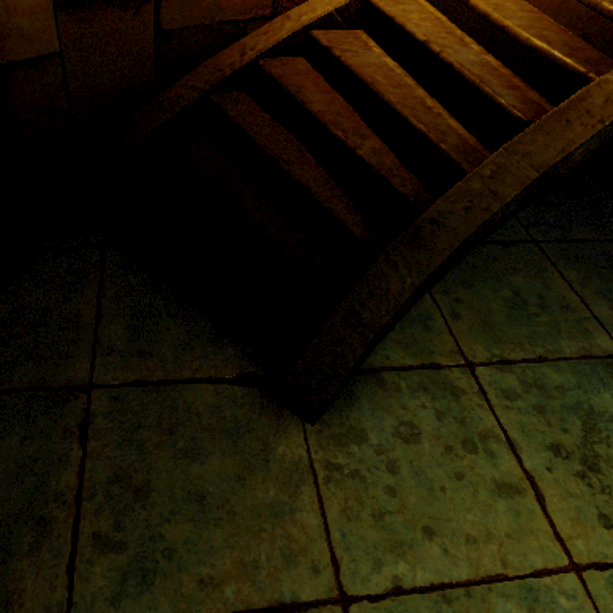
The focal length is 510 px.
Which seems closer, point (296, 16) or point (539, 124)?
point (539, 124)

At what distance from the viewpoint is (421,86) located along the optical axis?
130 inches

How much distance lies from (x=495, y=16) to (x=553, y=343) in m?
2.10

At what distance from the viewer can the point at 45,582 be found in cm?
207

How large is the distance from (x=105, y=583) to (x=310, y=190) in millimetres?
2285

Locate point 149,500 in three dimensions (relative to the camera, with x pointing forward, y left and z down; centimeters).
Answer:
(236, 74, 89)

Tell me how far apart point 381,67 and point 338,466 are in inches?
102

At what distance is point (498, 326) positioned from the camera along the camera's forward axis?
141 inches

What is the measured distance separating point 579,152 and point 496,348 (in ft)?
4.65

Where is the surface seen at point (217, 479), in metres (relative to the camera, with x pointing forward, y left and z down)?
(2.49, 0.45, 0.83)

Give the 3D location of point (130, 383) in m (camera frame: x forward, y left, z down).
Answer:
(2.73, 0.98, 0.41)

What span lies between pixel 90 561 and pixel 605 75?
10.3ft

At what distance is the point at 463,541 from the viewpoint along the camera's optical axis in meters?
2.57

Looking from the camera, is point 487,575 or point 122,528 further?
point 487,575

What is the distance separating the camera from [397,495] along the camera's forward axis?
2.64m

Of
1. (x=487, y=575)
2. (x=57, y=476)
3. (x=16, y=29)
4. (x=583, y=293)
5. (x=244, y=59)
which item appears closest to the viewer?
(x=57, y=476)

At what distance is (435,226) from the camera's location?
263cm

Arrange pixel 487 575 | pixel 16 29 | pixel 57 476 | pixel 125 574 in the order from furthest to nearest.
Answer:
pixel 16 29 → pixel 487 575 → pixel 57 476 → pixel 125 574

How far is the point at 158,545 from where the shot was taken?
2.25 metres

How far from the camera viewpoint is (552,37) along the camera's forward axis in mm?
2836

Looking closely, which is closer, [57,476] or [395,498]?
[57,476]

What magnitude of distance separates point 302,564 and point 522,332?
2126 mm

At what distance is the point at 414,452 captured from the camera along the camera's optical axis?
2.82m
